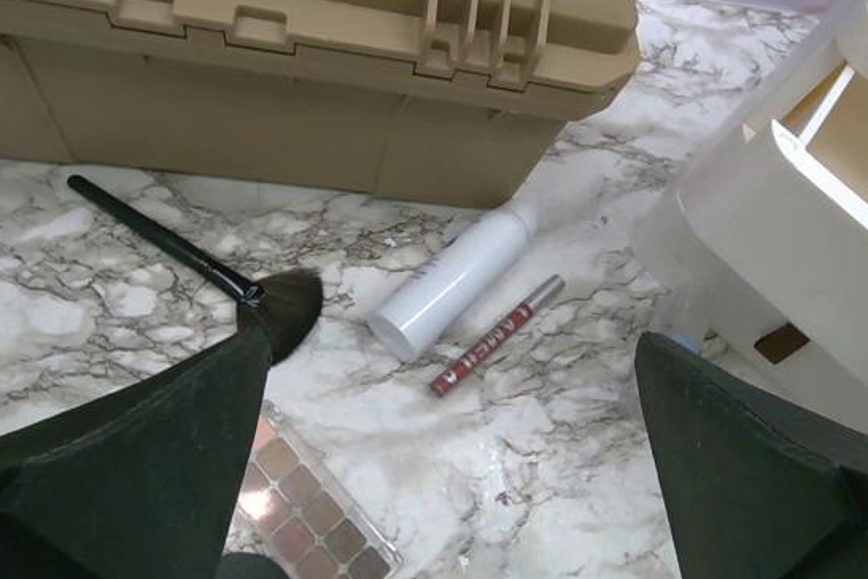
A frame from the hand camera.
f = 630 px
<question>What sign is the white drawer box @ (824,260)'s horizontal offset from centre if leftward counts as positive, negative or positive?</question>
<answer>negative</answer>
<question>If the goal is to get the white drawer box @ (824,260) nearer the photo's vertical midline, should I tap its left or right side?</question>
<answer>right</answer>
